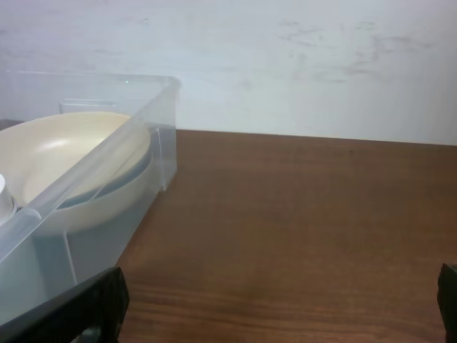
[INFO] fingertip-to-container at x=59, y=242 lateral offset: Left by 154 mm
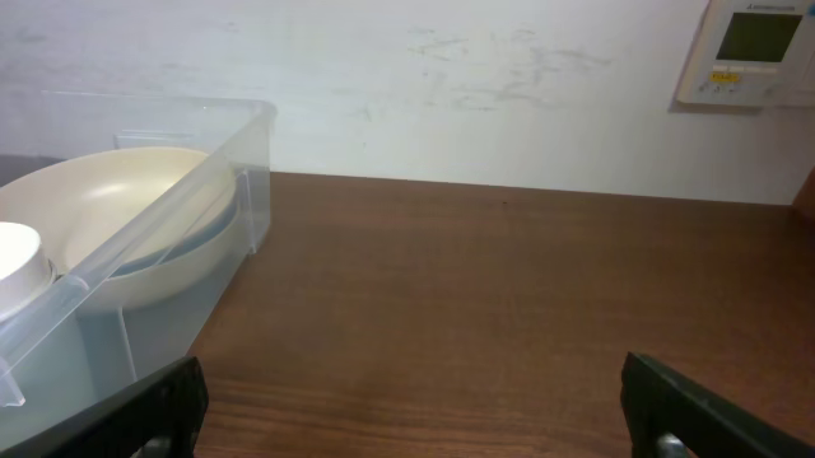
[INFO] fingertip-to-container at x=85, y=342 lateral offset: Left by 156 mm
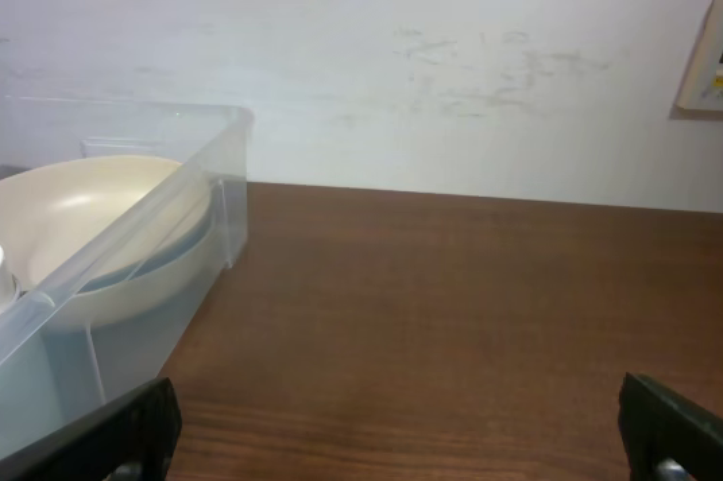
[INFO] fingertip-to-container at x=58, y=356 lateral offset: Left by 156 mm
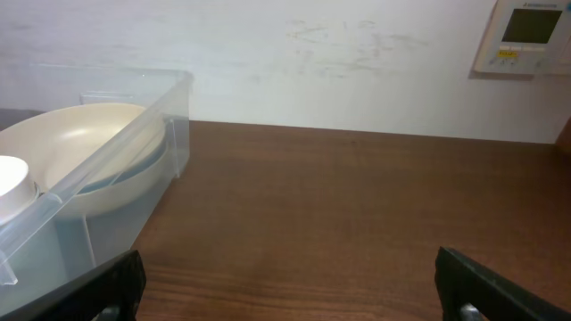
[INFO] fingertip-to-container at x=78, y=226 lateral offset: Left by 154 mm
